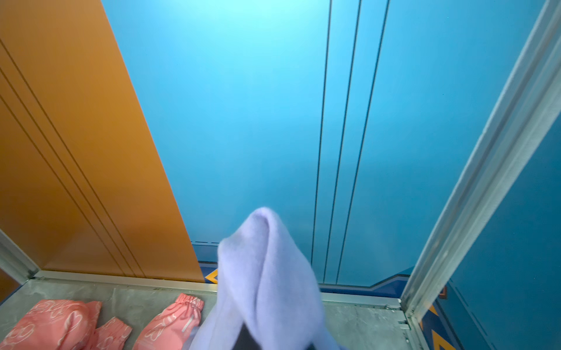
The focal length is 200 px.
### From the camera's point of view, is the spot at pixel (429, 68) more than 0.6 m away?
(a) No
(b) Yes
(a)

### Estimate the real-world distance between the spot at pixel (361, 209) and the spot at pixel (505, 215).
(a) 0.101 m
(b) 0.306 m
(c) 0.146 m
(d) 0.211 m
(d)

### The spot at pixel (154, 254) is how far from the camera?
(a) 0.805 m
(b) 0.572 m
(c) 1.132 m
(d) 0.407 m
(b)

